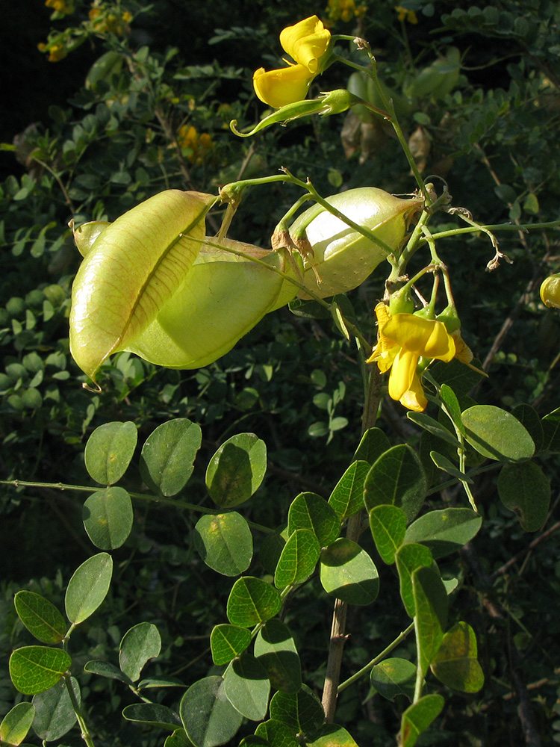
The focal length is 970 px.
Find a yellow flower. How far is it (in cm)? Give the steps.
Location: (408, 352)
Opposite edges: (409, 314), (409, 408)
Apparent span = 408 - 314 = 94 px
True span ~ 2.5 cm
Depth = focal length * true span / apparent span = 970 * 2.5 / 94 = 25.8 cm
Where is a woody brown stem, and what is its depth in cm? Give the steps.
Location: (352, 535)
Opposite edges: (328, 721), (375, 365)
Apparent span = sqrt((375 - 328)**2 + (721 - 365)**2) = 359 px
True span ~ 10.0 cm
Depth = focal length * true span / apparent span = 970 * 10.0 / 359 = 27.0 cm
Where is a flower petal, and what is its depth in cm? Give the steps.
Location: (420, 336)
Opposite edges: (387, 323), (454, 349)
Apparent span = sqrt((454 - 387)**2 + (349 - 323)**2) = 72 px
True span ~ 1.9 cm
Depth = focal length * true span / apparent span = 970 * 1.9 / 72 = 25.6 cm
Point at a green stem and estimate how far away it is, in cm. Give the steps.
Location: (418, 666)
Opposite edges: (417, 615), (417, 702)
Apparent span = 702 - 615 = 87 px
True span ~ 2.0 cm
Depth = focal length * true span / apparent span = 970 * 2.0 / 87 = 22.3 cm
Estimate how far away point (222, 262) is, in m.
0.294
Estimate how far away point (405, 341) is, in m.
0.257
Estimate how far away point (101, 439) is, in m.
0.307
